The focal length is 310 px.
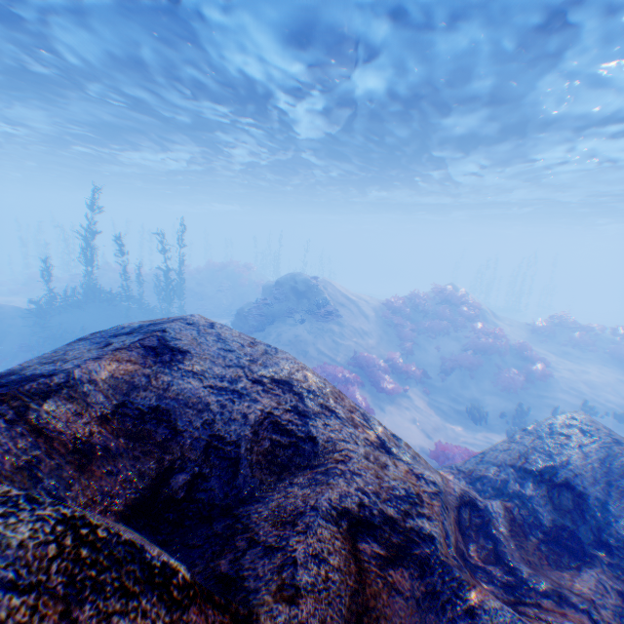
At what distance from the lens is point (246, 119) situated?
16438 mm

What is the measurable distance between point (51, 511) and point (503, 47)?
13.9 m

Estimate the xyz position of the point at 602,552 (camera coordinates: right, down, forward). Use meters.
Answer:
(3.79, 3.14, 4.07)

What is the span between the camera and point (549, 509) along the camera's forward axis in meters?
4.37

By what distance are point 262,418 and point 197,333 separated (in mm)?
1142

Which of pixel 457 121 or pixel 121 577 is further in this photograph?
pixel 457 121

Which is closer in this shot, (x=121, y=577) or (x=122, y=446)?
(x=121, y=577)

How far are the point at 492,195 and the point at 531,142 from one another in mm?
14655

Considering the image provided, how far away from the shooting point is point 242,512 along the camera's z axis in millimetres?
2115

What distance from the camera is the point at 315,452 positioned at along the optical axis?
102 inches

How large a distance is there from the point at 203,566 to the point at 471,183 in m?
30.7

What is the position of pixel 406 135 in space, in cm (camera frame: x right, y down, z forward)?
(509, -958, 1689)

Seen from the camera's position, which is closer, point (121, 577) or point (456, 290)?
point (121, 577)

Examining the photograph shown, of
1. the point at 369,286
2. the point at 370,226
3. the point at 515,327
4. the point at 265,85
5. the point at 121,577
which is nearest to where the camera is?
the point at 121,577

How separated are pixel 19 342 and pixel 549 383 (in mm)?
27021

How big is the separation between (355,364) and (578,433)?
10.3m

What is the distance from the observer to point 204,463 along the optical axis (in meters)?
2.23

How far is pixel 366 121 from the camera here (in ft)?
51.0

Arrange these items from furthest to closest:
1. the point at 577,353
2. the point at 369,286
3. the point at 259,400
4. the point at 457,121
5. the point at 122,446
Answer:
the point at 369,286 > the point at 577,353 > the point at 457,121 > the point at 259,400 > the point at 122,446

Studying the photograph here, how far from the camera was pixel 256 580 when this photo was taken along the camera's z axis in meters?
1.61

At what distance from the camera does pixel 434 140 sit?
1741 centimetres

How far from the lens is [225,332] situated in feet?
10.9

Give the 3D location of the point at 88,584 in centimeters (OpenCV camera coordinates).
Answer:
(-73, 89, 101)
